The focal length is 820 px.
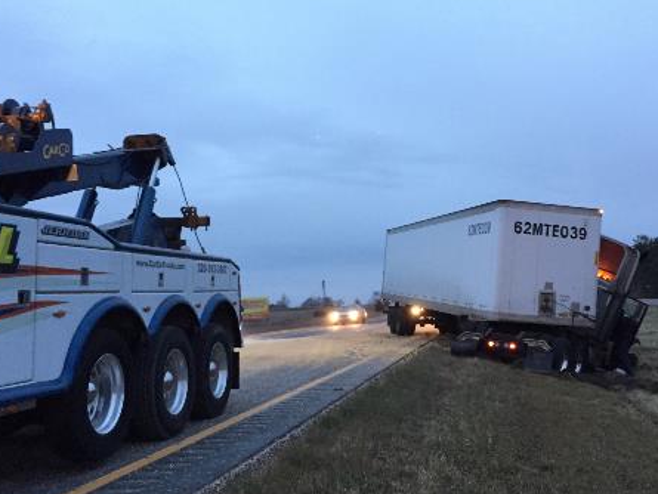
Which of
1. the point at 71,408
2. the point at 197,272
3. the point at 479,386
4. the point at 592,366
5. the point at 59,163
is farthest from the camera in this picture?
the point at 592,366

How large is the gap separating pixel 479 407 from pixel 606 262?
37.1ft

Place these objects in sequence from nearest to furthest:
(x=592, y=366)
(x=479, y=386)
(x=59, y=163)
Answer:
(x=59, y=163) → (x=479, y=386) → (x=592, y=366)

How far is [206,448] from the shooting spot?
808 centimetres

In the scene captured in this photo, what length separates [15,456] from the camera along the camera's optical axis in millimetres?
7886

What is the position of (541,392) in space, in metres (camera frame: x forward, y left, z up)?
(14.28, -3.75, -2.56)

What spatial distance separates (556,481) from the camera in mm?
7267

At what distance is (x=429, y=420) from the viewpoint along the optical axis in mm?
9563

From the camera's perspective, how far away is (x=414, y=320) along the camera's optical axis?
30.8 meters

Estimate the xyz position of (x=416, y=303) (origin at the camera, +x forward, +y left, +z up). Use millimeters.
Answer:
(29328, -3141, -2046)

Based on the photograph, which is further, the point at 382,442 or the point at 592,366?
the point at 592,366

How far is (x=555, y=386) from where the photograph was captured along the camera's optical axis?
15.8 m

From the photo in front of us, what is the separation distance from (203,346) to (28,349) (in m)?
3.80

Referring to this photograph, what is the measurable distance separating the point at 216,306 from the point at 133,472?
3393 mm

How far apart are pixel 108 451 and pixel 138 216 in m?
3.70

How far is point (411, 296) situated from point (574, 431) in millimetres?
19691

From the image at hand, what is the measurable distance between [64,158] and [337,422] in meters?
3.93

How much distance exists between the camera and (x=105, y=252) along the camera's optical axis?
7390 millimetres

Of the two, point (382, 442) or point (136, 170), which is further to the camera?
point (136, 170)

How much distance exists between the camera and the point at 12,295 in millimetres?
5917

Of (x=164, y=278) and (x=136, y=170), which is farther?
(x=136, y=170)

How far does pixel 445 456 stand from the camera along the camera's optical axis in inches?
296

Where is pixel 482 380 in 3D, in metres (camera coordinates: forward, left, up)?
(14.88, -2.81, -2.44)
